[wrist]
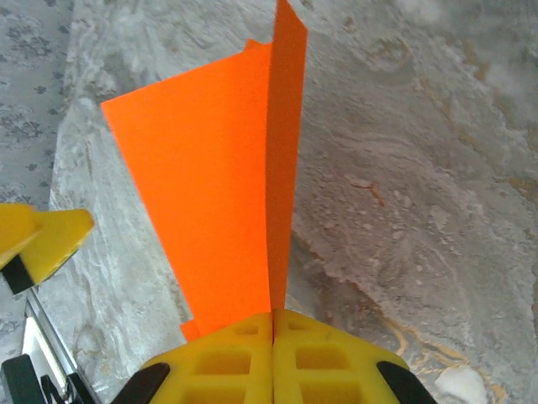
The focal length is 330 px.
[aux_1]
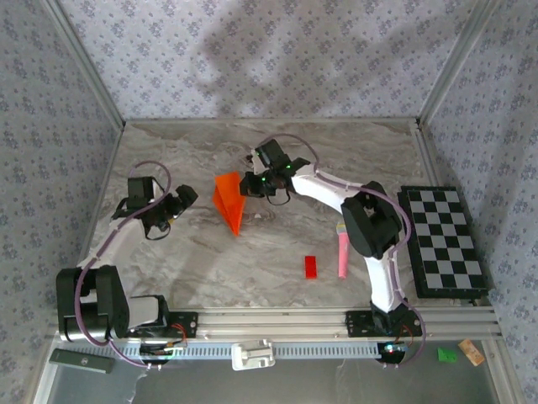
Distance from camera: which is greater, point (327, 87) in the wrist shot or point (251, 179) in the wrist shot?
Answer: Point (327, 87) in the wrist shot.
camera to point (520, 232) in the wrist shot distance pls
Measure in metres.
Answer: 0.131 m.
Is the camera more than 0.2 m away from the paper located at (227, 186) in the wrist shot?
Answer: No.
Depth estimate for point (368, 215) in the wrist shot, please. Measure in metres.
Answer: 0.171 m.
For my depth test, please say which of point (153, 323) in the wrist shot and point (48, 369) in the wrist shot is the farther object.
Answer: Point (48, 369) in the wrist shot.
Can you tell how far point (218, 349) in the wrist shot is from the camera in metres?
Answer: 0.071 m.
